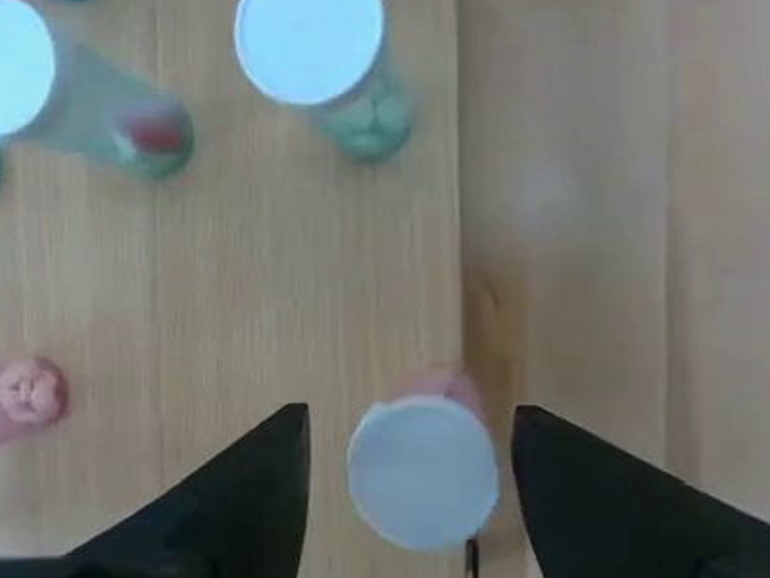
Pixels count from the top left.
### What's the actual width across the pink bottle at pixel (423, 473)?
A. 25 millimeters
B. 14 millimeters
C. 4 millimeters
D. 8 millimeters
A

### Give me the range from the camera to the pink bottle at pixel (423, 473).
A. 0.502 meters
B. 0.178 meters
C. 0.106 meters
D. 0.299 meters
C

